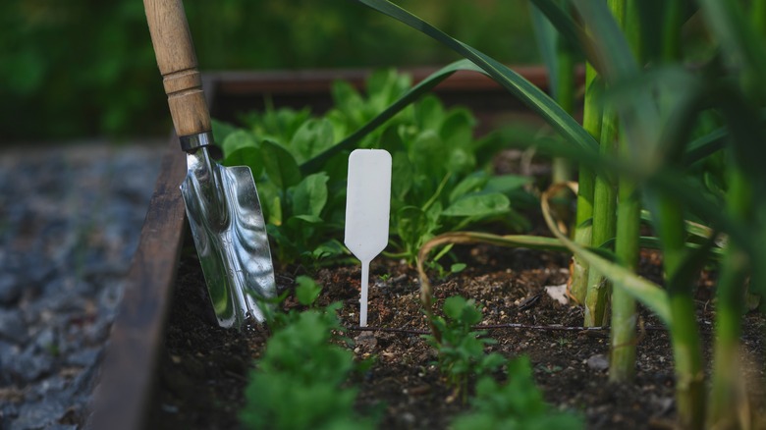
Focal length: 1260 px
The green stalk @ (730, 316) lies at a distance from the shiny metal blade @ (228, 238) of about eighteen inches.
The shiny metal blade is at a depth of forty-four inches.
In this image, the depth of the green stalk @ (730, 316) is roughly thirty-four inches.
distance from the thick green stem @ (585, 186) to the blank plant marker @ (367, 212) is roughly eight inches
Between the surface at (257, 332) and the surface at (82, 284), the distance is twenty-three inches.
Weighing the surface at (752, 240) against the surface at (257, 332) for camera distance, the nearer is the surface at (752, 240).
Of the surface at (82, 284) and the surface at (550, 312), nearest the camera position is the surface at (550, 312).
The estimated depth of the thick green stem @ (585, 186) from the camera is forty-four inches.
